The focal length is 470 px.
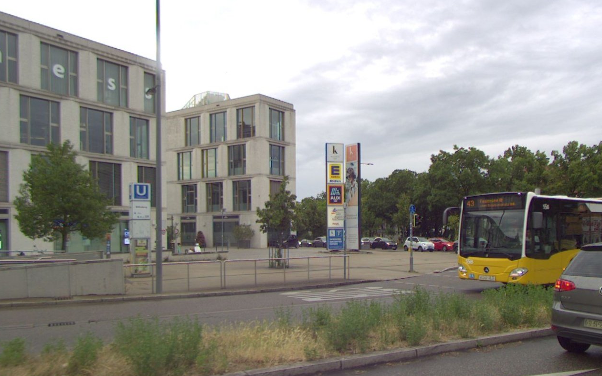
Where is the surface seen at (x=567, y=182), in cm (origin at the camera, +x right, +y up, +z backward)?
(3830, 80, -6700)

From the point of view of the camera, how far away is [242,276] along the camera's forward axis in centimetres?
1774

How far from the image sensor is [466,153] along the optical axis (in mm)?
63788

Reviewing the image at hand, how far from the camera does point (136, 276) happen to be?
18123 mm

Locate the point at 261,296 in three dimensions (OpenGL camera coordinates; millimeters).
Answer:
(-1071, -2833, -12571)

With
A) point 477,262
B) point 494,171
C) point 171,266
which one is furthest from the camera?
point 494,171

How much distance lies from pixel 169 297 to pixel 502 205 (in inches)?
398

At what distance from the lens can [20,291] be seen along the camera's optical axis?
12352 millimetres

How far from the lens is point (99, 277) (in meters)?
13.3

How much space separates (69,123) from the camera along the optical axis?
36333mm

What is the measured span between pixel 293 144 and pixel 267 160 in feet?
16.8

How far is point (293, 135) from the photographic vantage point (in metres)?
57.5

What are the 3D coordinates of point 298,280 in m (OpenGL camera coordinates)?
(-0.09, -3.11, -16.29)

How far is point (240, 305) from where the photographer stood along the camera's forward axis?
1103 centimetres

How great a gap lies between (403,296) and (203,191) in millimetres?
50328

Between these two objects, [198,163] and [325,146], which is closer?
[325,146]

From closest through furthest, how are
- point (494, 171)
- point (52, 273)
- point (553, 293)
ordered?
point (553, 293), point (52, 273), point (494, 171)

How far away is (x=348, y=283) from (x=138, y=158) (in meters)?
29.8

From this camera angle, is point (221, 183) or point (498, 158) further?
point (498, 158)

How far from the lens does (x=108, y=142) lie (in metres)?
39.3

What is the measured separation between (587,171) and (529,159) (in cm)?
2004

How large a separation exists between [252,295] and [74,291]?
16.0 ft

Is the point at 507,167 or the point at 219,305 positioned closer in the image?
the point at 219,305
